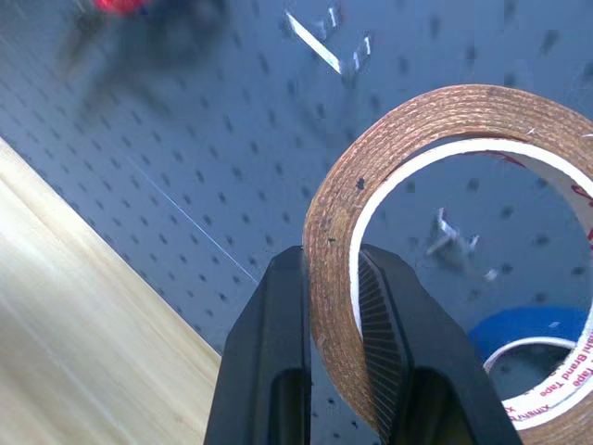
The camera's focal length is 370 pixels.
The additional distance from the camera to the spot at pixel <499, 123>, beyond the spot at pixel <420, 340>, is 0.03 metres.
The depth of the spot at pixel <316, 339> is 0.09 metres.
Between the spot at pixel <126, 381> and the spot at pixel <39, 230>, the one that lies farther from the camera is the spot at pixel <39, 230>.
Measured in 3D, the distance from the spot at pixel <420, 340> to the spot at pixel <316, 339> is 0.03 metres.
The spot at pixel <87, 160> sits 0.31 metres from the camera.
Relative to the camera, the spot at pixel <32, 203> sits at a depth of 0.34 metres.
